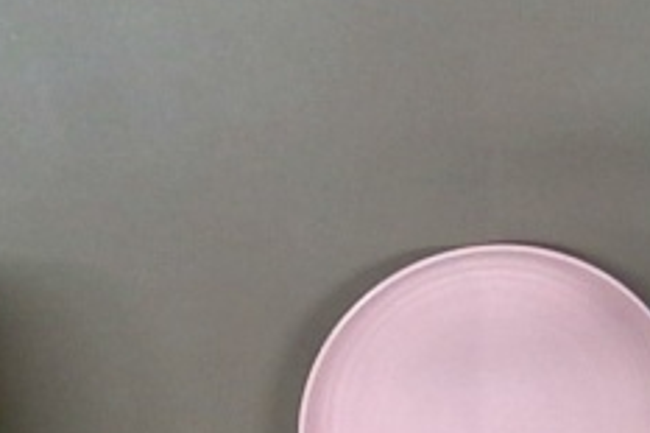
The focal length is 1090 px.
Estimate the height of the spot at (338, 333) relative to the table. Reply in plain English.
The spot at (338, 333) is 0.7 inches above the table.
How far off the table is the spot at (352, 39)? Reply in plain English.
Measured up from the table, the spot at (352, 39) is at 0.0 inches.
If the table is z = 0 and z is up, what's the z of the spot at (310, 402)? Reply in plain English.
The spot at (310, 402) is 0.7 inches above the table.
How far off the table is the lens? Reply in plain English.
The lens's height over the table is 21.3 inches.
